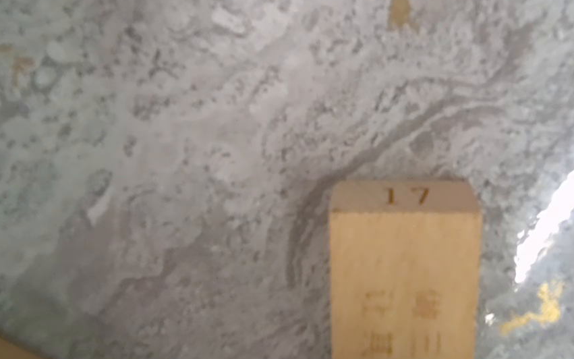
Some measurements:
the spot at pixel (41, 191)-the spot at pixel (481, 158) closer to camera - The spot at pixel (481, 158)
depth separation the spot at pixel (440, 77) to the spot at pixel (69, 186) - 0.022 m
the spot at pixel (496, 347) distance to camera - 0.090 m
